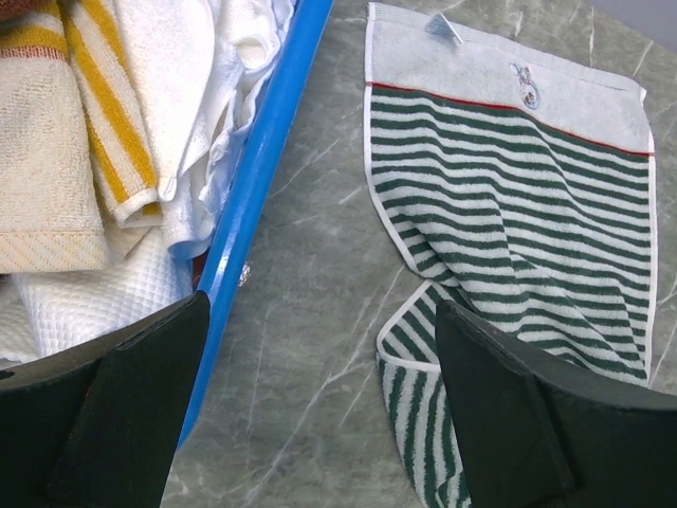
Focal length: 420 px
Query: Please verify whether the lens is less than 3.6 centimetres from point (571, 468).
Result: No.
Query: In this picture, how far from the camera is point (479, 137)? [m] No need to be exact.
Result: 0.41 metres.
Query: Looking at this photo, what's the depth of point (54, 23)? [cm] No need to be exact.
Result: 18 centimetres.
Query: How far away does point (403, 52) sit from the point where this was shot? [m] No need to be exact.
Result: 0.40 metres.
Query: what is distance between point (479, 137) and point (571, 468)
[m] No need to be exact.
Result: 0.39 metres.
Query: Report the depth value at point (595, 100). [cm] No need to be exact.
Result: 46 centimetres.
